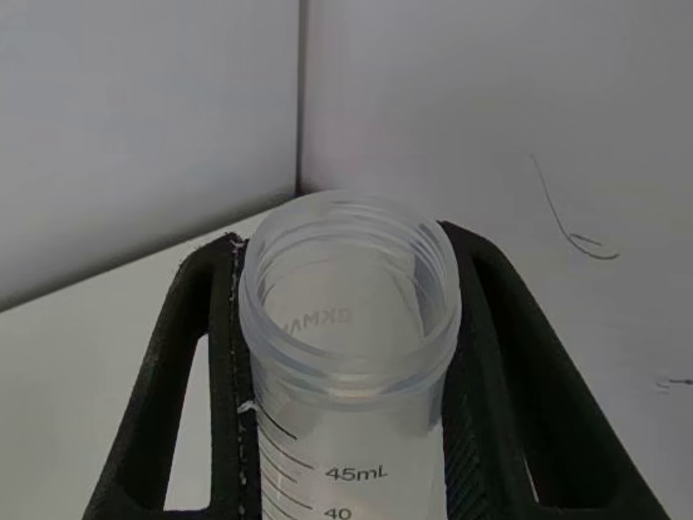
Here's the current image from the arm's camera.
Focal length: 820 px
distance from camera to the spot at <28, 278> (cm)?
30.5 centimetres

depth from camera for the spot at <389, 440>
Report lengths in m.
0.153 metres

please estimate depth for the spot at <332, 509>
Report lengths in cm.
16.3 centimetres

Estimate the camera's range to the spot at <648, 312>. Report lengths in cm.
18.5 centimetres

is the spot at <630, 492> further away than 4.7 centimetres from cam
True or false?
true

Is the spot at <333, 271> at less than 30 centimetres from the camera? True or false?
true

